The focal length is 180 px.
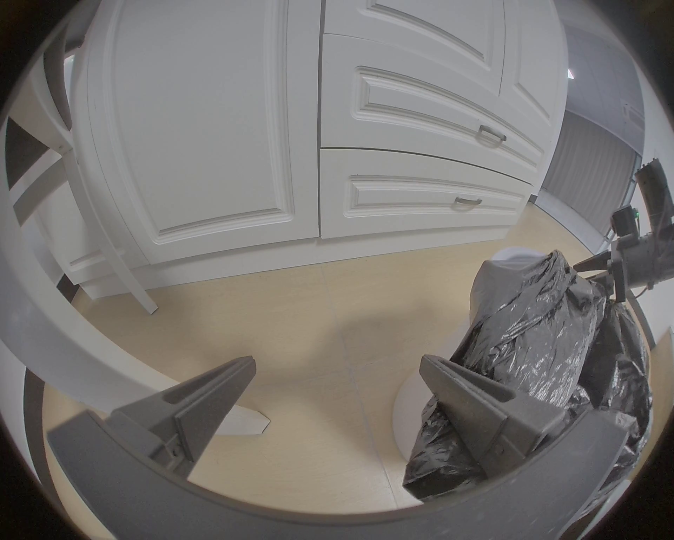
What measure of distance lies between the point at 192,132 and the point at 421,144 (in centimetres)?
39.2

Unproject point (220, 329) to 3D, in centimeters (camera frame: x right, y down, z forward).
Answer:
(-22.6, 11.6, 30.9)

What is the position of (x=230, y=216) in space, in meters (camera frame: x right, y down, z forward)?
(-0.196, -0.099, 0.301)

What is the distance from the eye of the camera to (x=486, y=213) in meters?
0.461

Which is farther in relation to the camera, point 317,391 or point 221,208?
point 221,208

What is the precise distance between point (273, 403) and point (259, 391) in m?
0.030

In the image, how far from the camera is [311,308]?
1.177 ft

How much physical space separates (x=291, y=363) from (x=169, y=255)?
0.341 metres

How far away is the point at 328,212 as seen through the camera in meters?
0.348

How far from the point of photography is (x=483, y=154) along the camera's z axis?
0.314 m

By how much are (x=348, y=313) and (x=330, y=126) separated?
332 millimetres

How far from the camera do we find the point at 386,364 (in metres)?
0.281

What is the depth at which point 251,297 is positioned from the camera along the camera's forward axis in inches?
14.49

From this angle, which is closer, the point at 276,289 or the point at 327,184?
the point at 327,184

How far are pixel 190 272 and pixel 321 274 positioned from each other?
31.6 cm

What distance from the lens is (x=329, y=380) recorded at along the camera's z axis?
26.1 centimetres

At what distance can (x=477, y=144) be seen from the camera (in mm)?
295

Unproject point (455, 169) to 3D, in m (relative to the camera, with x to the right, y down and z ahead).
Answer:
(0.271, -0.230, 0.335)

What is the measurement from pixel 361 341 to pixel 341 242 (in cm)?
22.2

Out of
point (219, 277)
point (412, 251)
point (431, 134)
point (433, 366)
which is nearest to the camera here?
point (433, 366)

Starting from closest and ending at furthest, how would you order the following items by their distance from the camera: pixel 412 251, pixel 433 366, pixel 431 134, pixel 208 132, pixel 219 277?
pixel 433 366 → pixel 208 132 → pixel 431 134 → pixel 219 277 → pixel 412 251

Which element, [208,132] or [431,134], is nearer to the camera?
[208,132]

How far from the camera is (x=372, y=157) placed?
28.9cm
